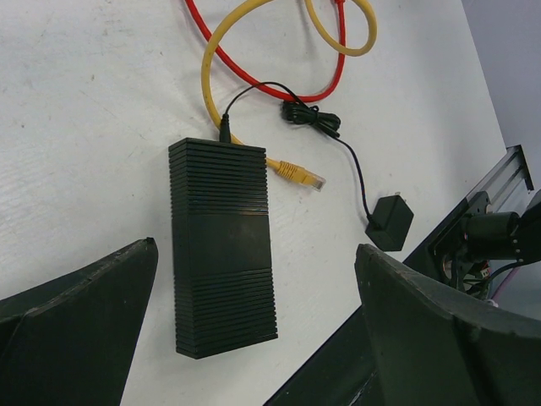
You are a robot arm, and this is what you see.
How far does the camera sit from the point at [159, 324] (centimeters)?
About 23.5 centimeters.

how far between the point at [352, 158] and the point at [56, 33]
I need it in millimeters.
About 275 millimeters apart.

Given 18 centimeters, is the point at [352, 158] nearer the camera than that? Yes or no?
no

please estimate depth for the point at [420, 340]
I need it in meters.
Roughly 0.085 meters.

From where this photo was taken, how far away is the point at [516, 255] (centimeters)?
Estimated at 44.3 centimeters.

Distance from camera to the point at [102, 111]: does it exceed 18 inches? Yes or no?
no

